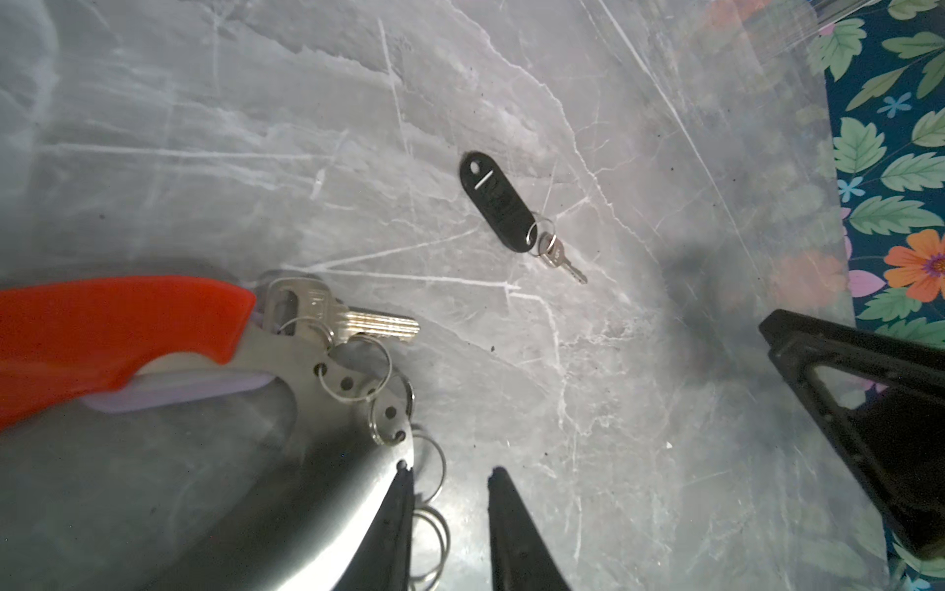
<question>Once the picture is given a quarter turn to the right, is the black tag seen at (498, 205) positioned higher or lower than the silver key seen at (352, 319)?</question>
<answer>lower</answer>
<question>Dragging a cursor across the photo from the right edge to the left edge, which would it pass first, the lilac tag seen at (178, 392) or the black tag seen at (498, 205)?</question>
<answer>the black tag</answer>
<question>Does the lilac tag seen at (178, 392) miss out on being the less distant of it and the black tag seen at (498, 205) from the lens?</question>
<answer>no</answer>
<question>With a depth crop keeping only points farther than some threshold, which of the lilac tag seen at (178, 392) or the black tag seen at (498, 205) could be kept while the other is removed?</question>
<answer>the black tag</answer>
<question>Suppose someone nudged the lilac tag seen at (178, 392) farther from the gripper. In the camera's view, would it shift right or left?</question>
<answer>left</answer>
